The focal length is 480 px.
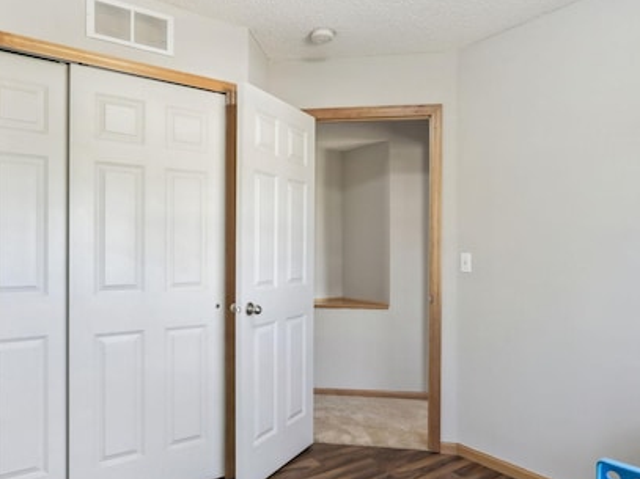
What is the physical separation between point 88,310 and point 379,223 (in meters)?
2.77

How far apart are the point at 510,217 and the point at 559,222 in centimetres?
28

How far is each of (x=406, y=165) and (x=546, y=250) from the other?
1.94 metres

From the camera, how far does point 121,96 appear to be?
2245 mm

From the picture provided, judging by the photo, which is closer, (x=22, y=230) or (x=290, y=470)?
(x=22, y=230)

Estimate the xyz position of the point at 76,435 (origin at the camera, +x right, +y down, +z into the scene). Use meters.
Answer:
(-1.08, 0.87, 2.11)

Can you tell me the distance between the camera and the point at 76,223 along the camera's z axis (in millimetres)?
2124

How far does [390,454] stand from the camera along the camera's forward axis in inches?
112

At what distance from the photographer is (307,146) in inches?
114

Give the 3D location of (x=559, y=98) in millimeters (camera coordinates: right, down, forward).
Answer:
(1205, -710, 2395)

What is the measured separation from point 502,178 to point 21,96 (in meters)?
2.37

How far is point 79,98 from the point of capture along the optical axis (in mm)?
2137

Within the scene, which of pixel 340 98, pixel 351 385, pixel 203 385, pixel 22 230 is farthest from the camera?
pixel 351 385

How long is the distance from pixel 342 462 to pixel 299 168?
5.68 ft

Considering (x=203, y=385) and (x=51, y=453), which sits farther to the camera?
(x=203, y=385)

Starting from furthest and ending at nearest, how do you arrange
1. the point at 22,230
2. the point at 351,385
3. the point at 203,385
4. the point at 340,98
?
the point at 351,385
the point at 340,98
the point at 203,385
the point at 22,230

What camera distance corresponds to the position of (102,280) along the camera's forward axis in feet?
7.19

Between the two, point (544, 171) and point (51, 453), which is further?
point (544, 171)

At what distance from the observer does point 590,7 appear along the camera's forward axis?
2.27 m

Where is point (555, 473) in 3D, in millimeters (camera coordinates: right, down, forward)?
(1199, 1190, 2371)

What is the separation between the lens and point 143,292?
2283mm

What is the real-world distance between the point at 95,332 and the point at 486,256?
2.09 m

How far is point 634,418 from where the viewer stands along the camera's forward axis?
2.08m
